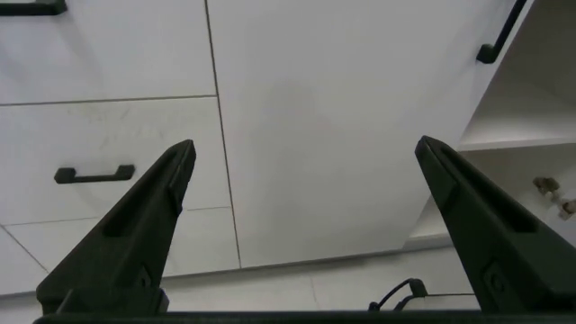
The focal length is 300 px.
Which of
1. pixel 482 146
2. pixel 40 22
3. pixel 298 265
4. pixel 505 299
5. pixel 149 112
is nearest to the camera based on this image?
pixel 505 299

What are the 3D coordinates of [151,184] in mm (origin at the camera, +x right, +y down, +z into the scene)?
(-45, 6, 98)

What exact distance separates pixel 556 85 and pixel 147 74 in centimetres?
86.2

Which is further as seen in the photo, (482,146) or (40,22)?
(482,146)

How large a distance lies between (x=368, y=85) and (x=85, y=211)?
490 millimetres

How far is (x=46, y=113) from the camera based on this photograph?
0.370 m

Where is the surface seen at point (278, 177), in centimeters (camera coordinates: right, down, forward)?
(-1.5, 1.7, 49.1)

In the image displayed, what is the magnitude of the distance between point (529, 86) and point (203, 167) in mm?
787

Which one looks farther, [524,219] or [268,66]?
[268,66]

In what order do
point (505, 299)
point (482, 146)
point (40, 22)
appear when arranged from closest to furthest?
point (505, 299) < point (40, 22) < point (482, 146)

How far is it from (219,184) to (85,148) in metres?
0.191

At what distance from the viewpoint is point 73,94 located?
35.7cm

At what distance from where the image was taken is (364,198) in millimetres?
560

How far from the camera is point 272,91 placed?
1.271 ft

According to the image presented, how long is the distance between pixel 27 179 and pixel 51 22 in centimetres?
25.2

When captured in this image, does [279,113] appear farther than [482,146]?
No

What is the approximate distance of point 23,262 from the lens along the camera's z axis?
55.9 centimetres

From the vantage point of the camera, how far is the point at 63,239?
529 mm

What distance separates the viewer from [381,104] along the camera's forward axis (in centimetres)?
42.8

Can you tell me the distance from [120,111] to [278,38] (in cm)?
22.0

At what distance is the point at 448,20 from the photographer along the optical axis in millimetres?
362

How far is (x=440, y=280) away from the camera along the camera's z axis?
77.4cm

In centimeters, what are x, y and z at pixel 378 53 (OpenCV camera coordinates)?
(11.5, -14.4, 37.5)
